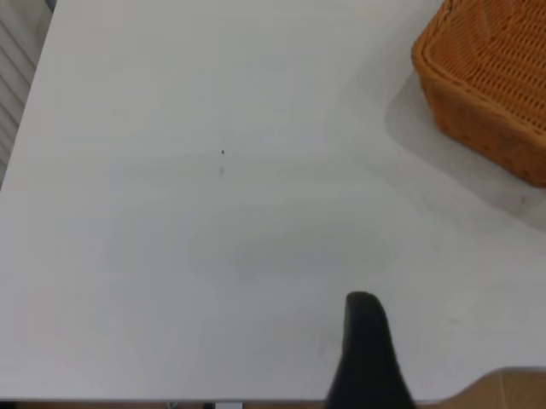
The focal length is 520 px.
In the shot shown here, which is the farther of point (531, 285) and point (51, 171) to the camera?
point (51, 171)

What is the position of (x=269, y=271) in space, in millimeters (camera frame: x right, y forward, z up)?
(-9, 461, -54)

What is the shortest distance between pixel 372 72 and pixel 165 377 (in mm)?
364

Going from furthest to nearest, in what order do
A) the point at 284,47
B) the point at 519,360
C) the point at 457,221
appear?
1. the point at 284,47
2. the point at 457,221
3. the point at 519,360

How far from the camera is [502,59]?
0.534m

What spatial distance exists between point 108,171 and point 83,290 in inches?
4.77

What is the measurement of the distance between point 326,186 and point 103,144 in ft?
0.751

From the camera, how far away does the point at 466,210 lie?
0.476 meters

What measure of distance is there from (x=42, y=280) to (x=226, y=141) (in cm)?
21.4

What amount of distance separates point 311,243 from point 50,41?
0.386 m

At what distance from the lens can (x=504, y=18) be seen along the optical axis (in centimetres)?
54.7

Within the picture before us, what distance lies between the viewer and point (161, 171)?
51.3 centimetres

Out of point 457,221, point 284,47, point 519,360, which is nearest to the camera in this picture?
point 519,360

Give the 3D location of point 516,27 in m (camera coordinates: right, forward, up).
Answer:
(0.247, 0.548, 0.191)

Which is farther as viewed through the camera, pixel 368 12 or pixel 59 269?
pixel 368 12

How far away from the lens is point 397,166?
0.501 metres

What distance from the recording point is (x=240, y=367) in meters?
0.425

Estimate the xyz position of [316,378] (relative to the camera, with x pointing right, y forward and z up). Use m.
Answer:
(0.006, 0.089, -0.029)

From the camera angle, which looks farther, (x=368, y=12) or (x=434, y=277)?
(x=368, y=12)

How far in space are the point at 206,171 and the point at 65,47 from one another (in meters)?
0.238

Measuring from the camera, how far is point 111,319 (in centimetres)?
44.9

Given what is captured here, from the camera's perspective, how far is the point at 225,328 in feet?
1.444

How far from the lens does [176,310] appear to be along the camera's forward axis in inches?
17.69
